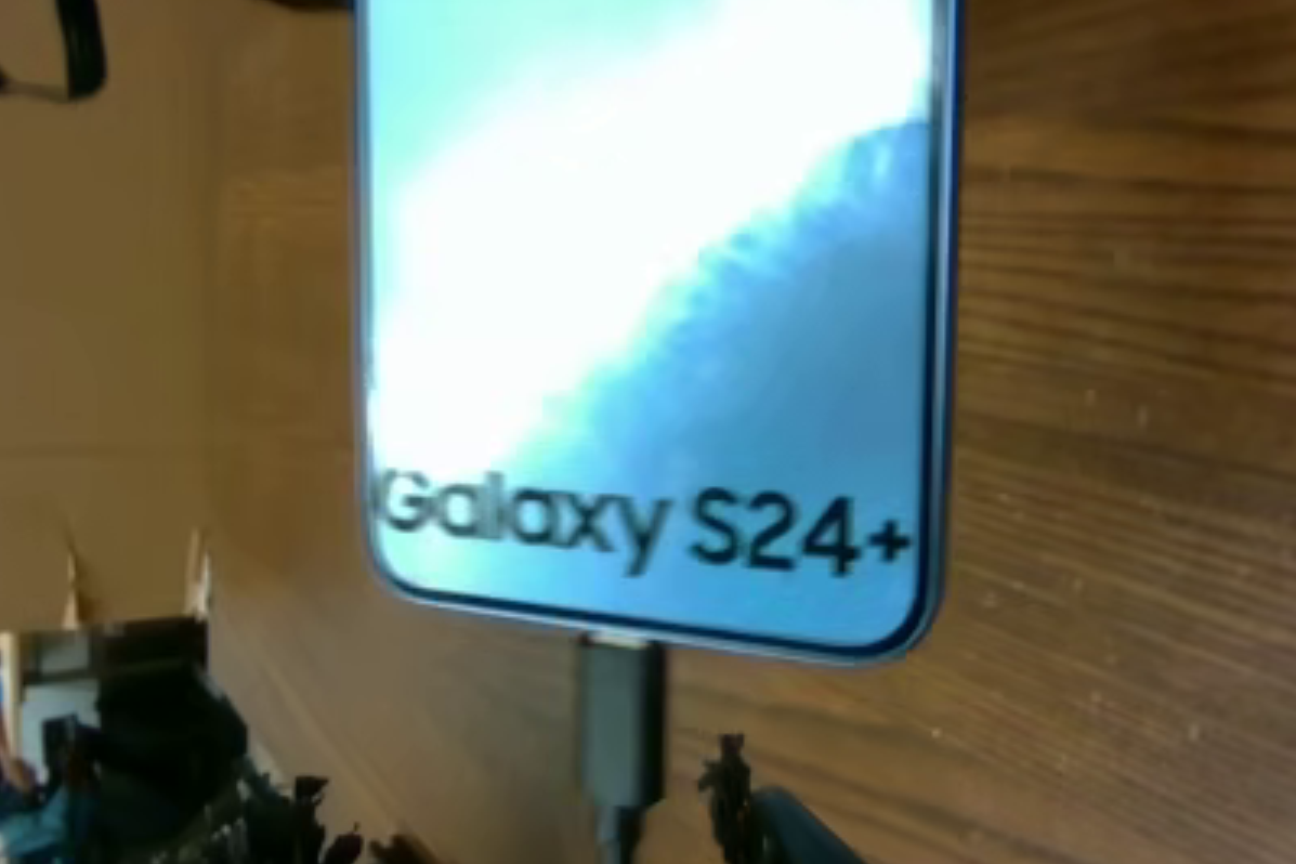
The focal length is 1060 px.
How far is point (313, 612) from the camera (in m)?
0.70
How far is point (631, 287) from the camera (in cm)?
12.1
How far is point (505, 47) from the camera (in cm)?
12.7
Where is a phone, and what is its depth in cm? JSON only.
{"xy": [660, 37], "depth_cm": 11.8}
